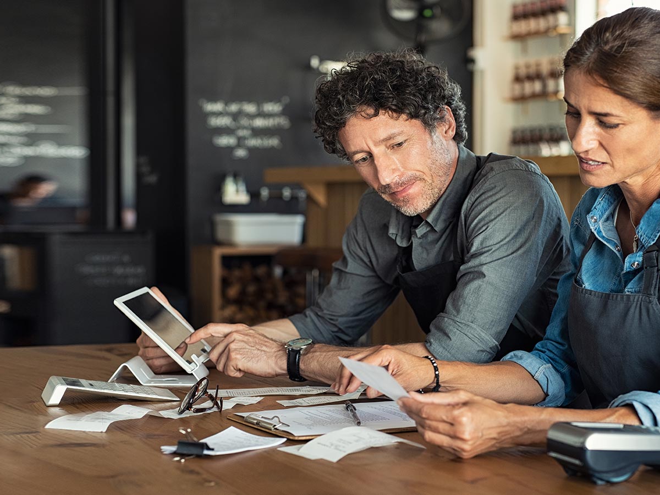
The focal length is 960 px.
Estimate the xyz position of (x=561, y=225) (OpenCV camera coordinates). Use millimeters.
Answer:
(517, -48, 2149)

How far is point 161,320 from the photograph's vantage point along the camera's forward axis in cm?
203

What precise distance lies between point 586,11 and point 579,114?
5.90m

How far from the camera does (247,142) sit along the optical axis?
6.83 m

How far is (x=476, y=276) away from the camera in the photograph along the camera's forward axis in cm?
199

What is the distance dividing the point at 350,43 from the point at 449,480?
6.28 meters

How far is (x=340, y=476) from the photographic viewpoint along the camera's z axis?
1.26 metres

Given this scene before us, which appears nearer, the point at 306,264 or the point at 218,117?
the point at 306,264

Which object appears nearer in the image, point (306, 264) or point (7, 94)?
point (306, 264)

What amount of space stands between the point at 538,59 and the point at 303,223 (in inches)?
90.8

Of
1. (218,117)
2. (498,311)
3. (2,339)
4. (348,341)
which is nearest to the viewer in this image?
(498,311)

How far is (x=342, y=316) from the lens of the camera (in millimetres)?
2444

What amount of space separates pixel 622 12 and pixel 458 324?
681mm

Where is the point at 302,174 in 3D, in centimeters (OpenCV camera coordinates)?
(-13, -35, 465)

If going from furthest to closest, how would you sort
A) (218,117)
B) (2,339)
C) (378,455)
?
(218,117) → (2,339) → (378,455)

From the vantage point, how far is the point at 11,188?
351 inches

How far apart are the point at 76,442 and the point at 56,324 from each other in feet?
14.9

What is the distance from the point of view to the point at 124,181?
9.01 m

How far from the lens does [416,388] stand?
1.71 metres

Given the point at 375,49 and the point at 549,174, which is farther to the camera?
the point at 375,49

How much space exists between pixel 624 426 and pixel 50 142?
27.7 feet

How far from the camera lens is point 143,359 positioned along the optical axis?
2.13m

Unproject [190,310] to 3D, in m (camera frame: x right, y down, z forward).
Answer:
(-0.94, 0.42, 6.46)
